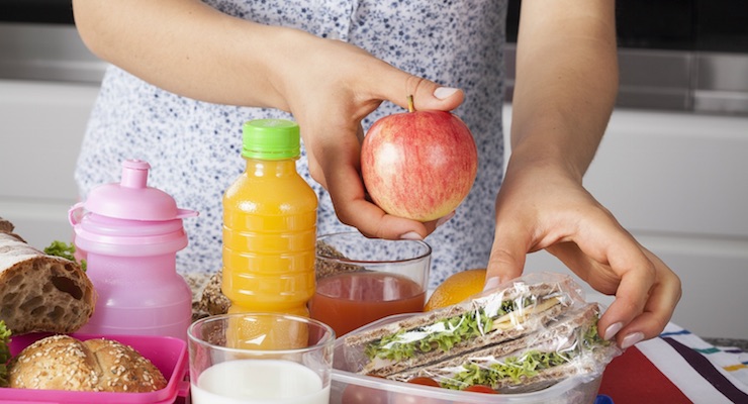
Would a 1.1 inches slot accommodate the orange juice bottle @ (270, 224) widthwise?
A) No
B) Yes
A
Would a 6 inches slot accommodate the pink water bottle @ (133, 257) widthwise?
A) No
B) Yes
B
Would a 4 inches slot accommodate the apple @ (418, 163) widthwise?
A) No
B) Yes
B
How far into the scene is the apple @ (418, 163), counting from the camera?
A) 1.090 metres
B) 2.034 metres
A
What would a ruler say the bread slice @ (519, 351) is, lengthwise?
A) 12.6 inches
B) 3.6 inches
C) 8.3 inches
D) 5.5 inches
D
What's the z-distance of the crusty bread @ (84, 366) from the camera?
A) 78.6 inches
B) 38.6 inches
B
